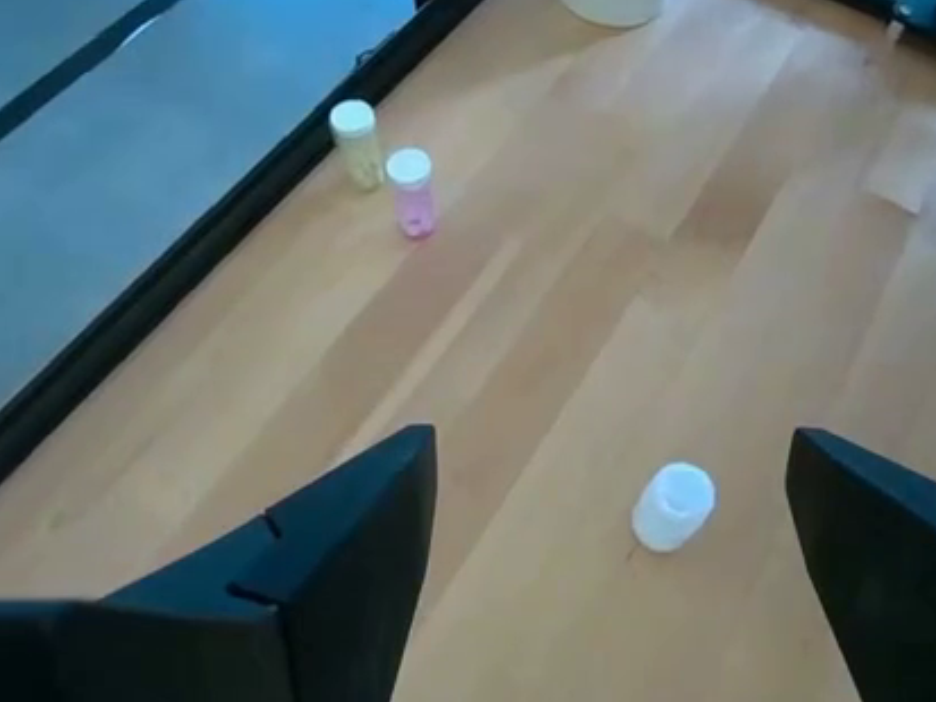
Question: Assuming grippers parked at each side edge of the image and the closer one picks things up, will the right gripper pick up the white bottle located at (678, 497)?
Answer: yes

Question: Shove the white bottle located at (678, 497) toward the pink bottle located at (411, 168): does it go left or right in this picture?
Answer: left

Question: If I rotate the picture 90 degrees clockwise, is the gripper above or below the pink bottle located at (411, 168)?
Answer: below

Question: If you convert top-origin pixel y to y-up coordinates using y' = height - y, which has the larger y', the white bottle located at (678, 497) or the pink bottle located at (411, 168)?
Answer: the pink bottle

